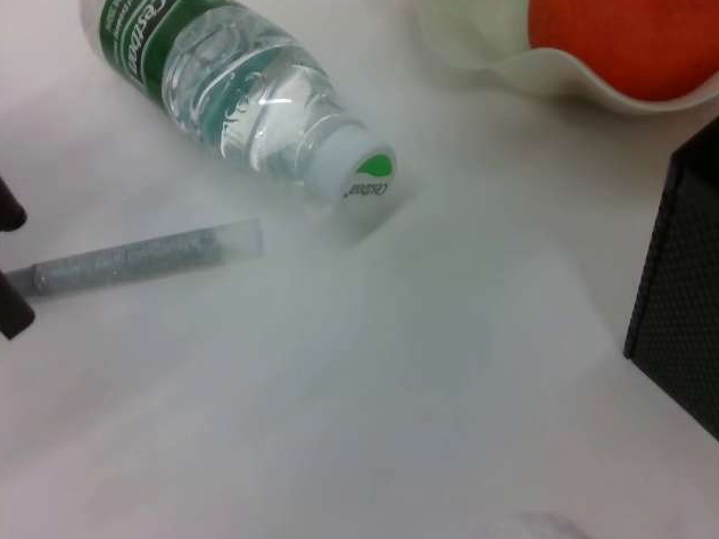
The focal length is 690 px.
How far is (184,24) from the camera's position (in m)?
0.289

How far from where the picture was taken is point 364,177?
26.0 cm

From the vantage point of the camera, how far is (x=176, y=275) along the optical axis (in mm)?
296

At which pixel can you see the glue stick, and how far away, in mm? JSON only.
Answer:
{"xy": [142, 258], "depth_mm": 298}

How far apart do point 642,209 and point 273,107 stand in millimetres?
147

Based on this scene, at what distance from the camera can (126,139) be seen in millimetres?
348

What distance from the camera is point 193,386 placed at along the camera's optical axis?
268 mm

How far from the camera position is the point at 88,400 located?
0.901ft

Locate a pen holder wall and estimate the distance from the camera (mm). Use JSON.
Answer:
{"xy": [687, 303], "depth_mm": 179}

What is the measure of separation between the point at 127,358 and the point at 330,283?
3.43 inches

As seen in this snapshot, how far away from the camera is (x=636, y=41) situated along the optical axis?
24.1cm

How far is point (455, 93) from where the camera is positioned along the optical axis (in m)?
0.314

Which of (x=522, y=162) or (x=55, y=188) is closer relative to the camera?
(x=522, y=162)

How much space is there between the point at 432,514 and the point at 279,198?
0.149 m

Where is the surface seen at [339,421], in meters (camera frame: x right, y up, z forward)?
(-0.007, -0.055, 0.247)

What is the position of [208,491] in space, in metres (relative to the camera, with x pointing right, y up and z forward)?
(-0.053, -0.079, 0.245)

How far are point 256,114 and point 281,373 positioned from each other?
0.336 feet

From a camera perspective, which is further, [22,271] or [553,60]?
[22,271]

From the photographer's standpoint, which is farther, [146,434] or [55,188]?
[55,188]
